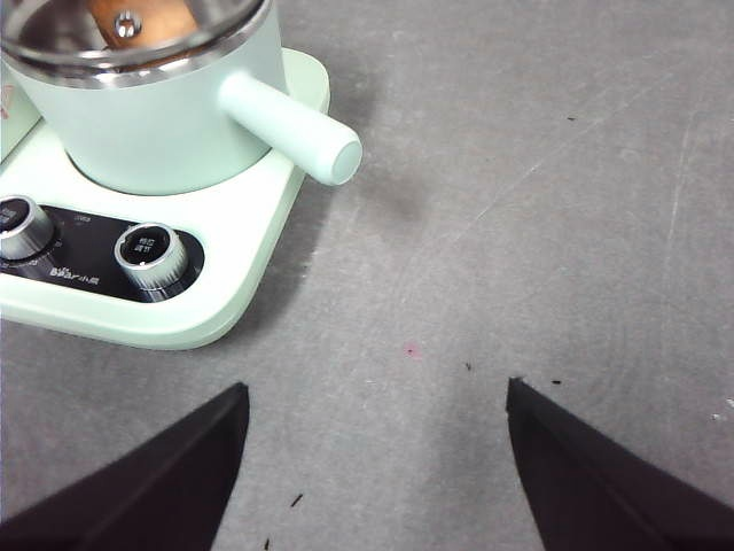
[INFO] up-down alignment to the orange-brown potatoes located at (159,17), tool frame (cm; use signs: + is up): 9.8
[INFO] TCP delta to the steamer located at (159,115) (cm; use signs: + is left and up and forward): (11.6, 5.0, 18.7)
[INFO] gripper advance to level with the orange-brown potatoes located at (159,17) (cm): 19.0
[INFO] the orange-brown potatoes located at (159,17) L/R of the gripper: left
